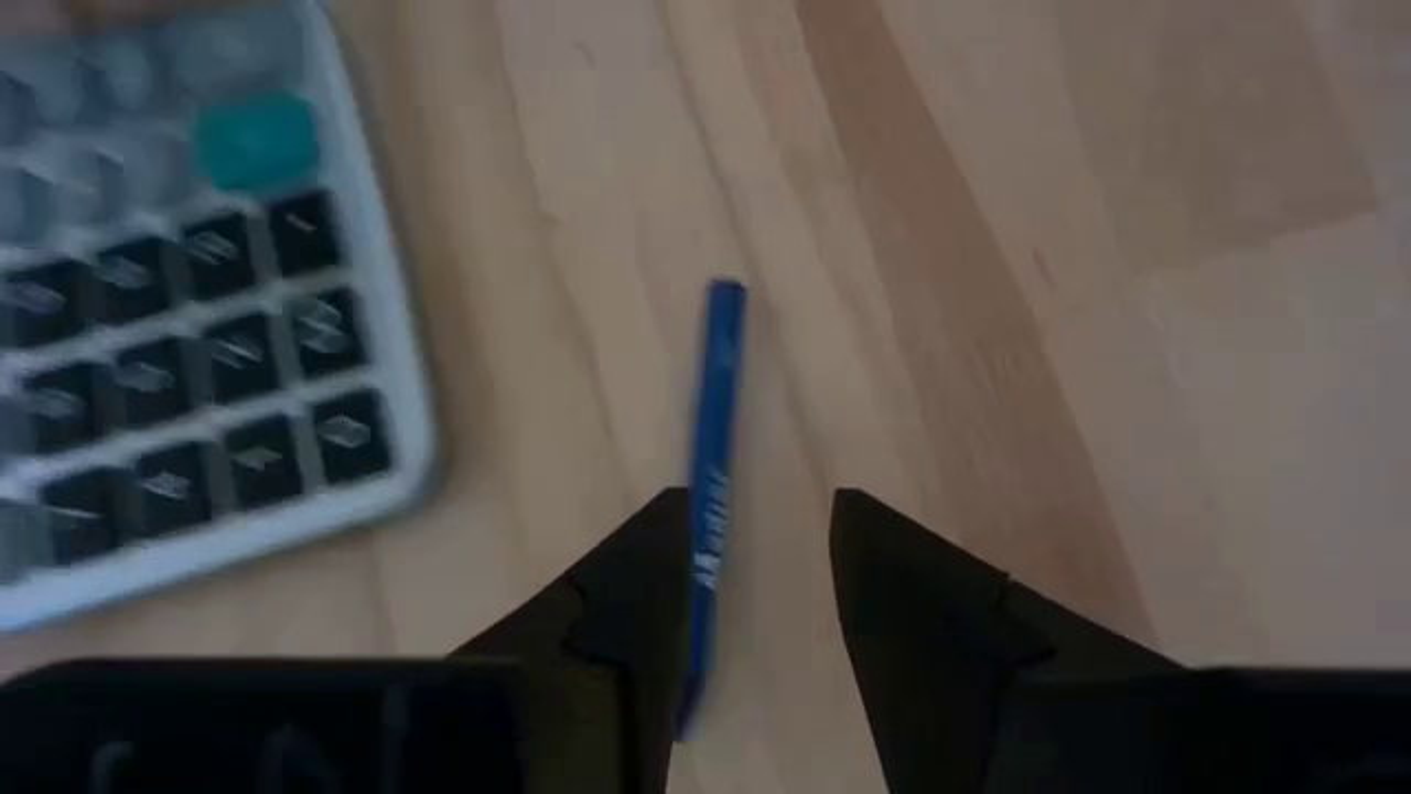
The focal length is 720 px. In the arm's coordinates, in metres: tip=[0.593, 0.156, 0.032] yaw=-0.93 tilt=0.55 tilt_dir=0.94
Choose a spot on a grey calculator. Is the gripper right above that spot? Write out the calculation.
Grey calculator: at (217, 433)
Where the gripper would land: (791, 529)
Error right in the image ≈ -0.108 m
Error up in the image ≈ 0.019 m
Image right, in the arm's axes = (cos(yaw), sin(yaw)) = (cos(-0.93), sin(-0.93)) = (0.598, -0.802)
Image up, in the arm's axes = (-sin(yaw), cos(yaw)) = (0.802, 0.598)
Move = error right × image right + error up × image up = -0.108 × (0.598, -0.802) + 0.019 × (0.802, 0.598) = (-0.049, 0.098) m
Target = tip + move = (0.593, 0.156) + (-0.049, 0.098) = (0.544, 0.254) m
Length of the move = √((-0.049)² + 0.098²) = 0.110 m
Lined up (within 0.02 m)? 0.110 ≥ 0.02, so no
